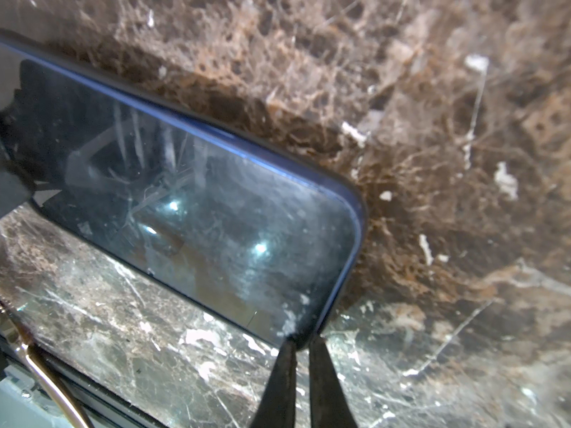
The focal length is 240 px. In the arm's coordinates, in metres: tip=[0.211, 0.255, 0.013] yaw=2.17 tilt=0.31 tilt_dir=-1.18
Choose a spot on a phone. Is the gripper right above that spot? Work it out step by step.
Phone: at (192, 201)
Where the gripper would land: (308, 328)
Gap right in the picture ≈ -0.040 m
Gap up in the picture ≈ 0.055 m
Picture right, in the arm's axes = (cos(yaw), sin(yaw)) = (cos(2.17), sin(2.17)) = (-0.564, 0.826)
Picture up, in the arm's axes = (-sin(yaw), cos(yaw)) = (-0.826, -0.564)
Move = gap right × picture right + gap up × picture up = -0.040 × (-0.564, 0.826) + 0.055 × (-0.826, -0.564) = (-0.023, -0.064) m
New position = tip + move = (0.211, 0.255) + (-0.023, -0.064) = (0.188, 0.191) m
Length of the move = √((-0.023)² + (-0.064)²) = 0.068 m
Lined up (within 0.02 m)? 0.068 ≥ 0.02, so no
